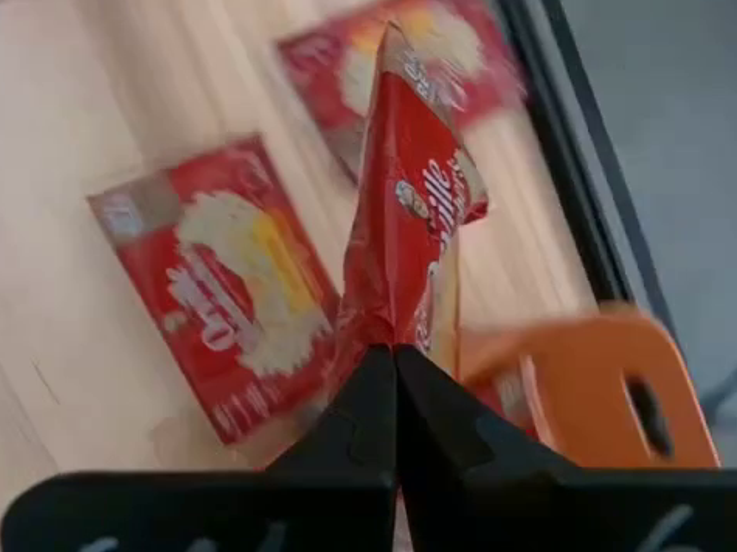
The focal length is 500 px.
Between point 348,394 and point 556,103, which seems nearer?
point 348,394

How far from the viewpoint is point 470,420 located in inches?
2.81

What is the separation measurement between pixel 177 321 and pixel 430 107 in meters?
0.197

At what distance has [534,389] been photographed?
37.3 cm

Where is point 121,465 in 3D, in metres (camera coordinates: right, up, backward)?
(-0.139, -0.107, -0.276)

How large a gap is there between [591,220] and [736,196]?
1.947 meters

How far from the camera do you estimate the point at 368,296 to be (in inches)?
4.52

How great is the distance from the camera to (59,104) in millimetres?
272

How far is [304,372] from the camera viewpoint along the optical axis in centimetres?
31.5

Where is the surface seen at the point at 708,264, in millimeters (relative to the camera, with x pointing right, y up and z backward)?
(1225, 41, -1856)

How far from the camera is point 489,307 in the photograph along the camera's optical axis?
386 mm

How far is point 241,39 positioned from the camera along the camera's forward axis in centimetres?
31.5

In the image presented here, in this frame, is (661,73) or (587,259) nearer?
(587,259)

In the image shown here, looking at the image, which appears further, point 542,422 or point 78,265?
point 542,422

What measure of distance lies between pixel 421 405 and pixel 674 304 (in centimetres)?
199.6

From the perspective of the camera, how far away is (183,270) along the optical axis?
286 millimetres

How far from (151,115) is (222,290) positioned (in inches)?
4.40

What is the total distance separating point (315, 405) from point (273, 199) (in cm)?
13.3

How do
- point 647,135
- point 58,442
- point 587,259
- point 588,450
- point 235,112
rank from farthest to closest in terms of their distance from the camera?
point 647,135, point 587,259, point 588,450, point 235,112, point 58,442

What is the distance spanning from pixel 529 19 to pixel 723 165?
1.927m

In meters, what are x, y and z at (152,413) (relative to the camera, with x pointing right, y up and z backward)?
(-0.125, -0.079, -0.284)

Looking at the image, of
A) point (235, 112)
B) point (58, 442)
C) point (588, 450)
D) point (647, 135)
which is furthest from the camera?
point (647, 135)

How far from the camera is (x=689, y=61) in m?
1.839
